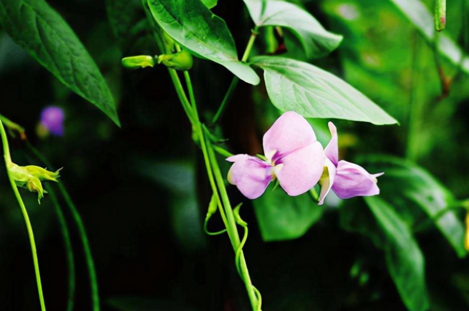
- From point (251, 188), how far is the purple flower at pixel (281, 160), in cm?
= 1.3
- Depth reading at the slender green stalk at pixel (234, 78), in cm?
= 23.0
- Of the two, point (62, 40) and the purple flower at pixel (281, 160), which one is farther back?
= point (62, 40)
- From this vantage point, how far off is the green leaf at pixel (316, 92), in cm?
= 22.1
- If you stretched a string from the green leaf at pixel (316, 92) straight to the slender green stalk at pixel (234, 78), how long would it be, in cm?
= 2.8
